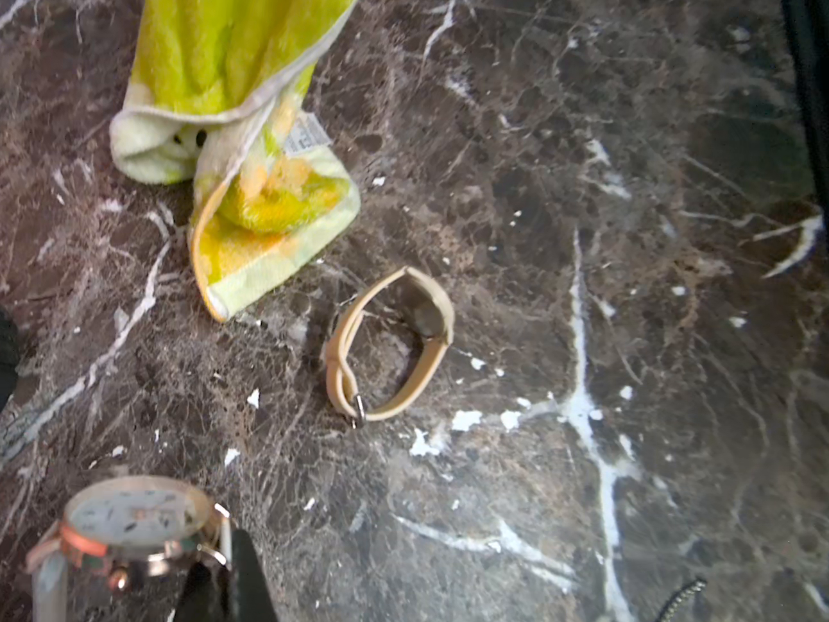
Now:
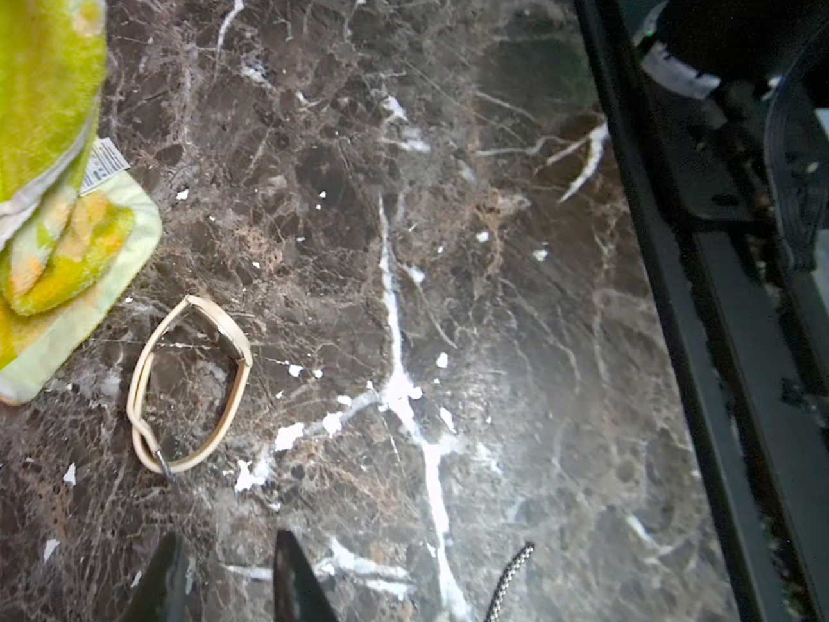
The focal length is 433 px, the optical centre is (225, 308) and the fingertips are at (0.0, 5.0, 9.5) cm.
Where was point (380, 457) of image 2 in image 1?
[555, 462]
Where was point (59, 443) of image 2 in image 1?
[245, 368]
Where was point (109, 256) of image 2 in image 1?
[321, 210]
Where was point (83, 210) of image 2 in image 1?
[290, 169]
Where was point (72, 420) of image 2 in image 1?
[258, 352]
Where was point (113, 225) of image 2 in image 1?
[331, 184]
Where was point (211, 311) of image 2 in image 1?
[429, 284]
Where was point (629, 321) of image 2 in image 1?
[826, 406]
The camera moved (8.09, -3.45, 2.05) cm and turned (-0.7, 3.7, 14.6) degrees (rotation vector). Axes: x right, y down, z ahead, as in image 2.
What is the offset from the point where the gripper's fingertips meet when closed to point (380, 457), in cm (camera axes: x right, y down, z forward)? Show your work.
Same point in image 1: (555, 462)
Lens distortion: small
With the camera's turn undone = (555, 462) rotated by (0.7, -3.7, -14.6) degrees = (538, 369)
Parallax in x = 538 - 380 = 158 px
Pixels from centre = 538 - 225 = 313 px
Depth = (focal length · move right - pixels from centre · move ahead) / parallax = (433 · 8.09 - 313 · 2.05) / 158 = (3502.97 - 641.65) / 158 = 2861.32 / 158 = 18.1 cm
Right of the camera ≈ 6.5 cm
Down from the camera ≈ 5.8 cm
From the fingertips = (right, down, depth) - fingertips = (6.5, 5.8, 18.1) - (0.0, 5.0, 9.5) = (6.5, 0.8, 8.6) cm
Between the fingers? no
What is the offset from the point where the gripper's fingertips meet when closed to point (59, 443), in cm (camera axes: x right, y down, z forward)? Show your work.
Same point in image 1: (245, 368)
Lens distortion: small
With the camera's turn undone = (245, 368) rotated by (0.7, -3.7, -14.6) degrees = (231, 359)
Parallax in x = 231 - 59 = 172 px
Pixels from centre = 231 - 225 = 6 px
Depth = (focal length · move right - pixels from centre · move ahead) / parallax = (433 · 8.09 - 6 · 2.05) / 172 = (3502.97 - 12.3) / 172 = 3490.67 / 172 = 20.3 cm
Right of the camera ≈ -7.8 cm
Down from the camera ≈ 5.9 cm
From the fingertips = (right, down, depth) - fingertips = (-7.8, 5.9, 20.3) - (0.0, 5.0, 9.5) = (-7.8, 0.9, 10.8) cm
Between the fingers? no
